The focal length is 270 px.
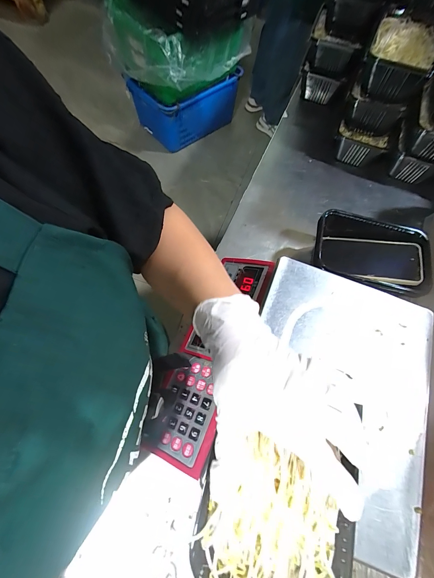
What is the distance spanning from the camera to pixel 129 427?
0.662 feet

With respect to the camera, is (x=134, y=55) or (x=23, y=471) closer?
(x=23, y=471)

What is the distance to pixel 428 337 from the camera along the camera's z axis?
34.0cm

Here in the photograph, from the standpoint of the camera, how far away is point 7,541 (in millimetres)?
148

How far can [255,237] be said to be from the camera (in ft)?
1.693

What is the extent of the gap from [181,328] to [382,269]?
1.141 ft

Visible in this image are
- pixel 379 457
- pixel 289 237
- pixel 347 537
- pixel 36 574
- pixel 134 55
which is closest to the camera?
pixel 36 574

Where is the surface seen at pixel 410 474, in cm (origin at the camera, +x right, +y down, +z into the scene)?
(20.7, 19.9, 27.6)

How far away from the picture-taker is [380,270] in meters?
0.439

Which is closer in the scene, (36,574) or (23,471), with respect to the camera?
(23,471)

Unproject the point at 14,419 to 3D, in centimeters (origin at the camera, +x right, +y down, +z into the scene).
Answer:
(-10.8, 7.0, 14.0)

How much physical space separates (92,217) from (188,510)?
1.231 ft

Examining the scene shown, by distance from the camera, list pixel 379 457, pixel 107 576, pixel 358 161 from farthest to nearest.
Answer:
pixel 358 161, pixel 107 576, pixel 379 457

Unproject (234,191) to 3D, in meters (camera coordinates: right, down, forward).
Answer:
(0.104, -0.573, 1.584)

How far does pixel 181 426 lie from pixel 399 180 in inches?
26.28

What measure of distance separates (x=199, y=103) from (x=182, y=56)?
0.315 meters

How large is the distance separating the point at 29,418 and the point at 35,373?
0.079 ft

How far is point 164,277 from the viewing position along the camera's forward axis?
0.868 ft

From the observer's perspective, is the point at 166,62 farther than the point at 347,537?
Yes

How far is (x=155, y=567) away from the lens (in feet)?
1.029

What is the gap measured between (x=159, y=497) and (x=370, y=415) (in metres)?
0.286

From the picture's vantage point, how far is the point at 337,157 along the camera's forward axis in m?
0.606

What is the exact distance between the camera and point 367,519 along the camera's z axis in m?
0.257
